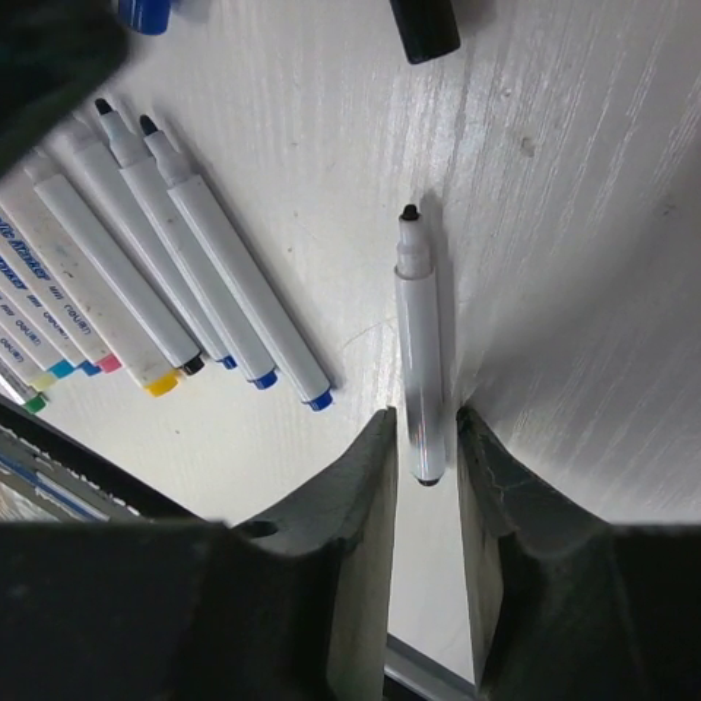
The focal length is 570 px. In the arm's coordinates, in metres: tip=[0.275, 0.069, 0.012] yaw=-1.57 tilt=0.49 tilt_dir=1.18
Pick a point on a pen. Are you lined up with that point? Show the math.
Pen: pixel (419, 320)
Spot straight below the gripper: (428, 416)
Error right in the image ~ -0.001 m
Error up in the image ~ 0.032 m
Image right, in the arm's axes = (cos(yaw), sin(yaw)) = (cos(-1.57), sin(-1.57)) = (0.001, -1.000)
Image up, in the arm's axes = (-sin(yaw), cos(yaw)) = (1.000, 0.001)
Move = error right * image right + error up * image up = -0.001 * (0.001, -1.000) + 0.032 * (1.000, 0.001) = (0.032, 0.001) m
Goal = tip + move = (0.275, 0.069) + (0.032, 0.001) = (0.307, 0.070) m
Length of the move = sqrt(0.032**2 + 0.001**2) = 0.032 m
Lined up (within 0.02 m)? 0.032 >= 0.02, so no
